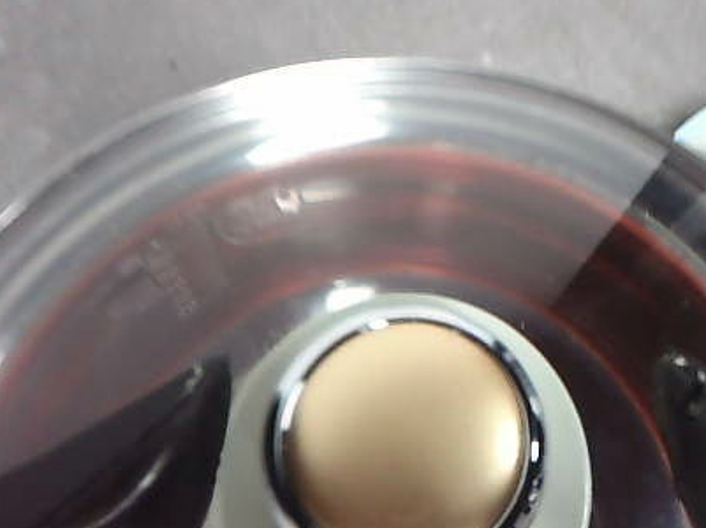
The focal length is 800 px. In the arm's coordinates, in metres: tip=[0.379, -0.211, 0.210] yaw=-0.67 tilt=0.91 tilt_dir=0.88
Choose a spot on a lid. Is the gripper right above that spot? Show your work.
Lid: pixel (287, 215)
Where the gripper would land: (444, 379)
Gap right in the picture ≈ -0.044 m
Gap up in the picture ≈ 0.076 m
Picture right, in the arm's axes = (cos(yaw), sin(yaw)) = (cos(-0.67), sin(-0.67)) = (0.784, -0.621)
Picture up, in the arm's axes = (-sin(yaw), cos(yaw)) = (0.621, 0.784)
Move = gap right * picture right + gap up * picture up = -0.044 * (0.784, -0.621) + 0.076 * (0.621, 0.784) = (0.013, 0.087) m
Goal = tip + move = (0.379, -0.211) + (0.013, 0.087) = (0.392, -0.124) m
Distance to move = sqrt(0.013^2 + 0.087^2) = 0.088 m
Lined up (within 0.02 m)? 0.088 >= 0.02, so no
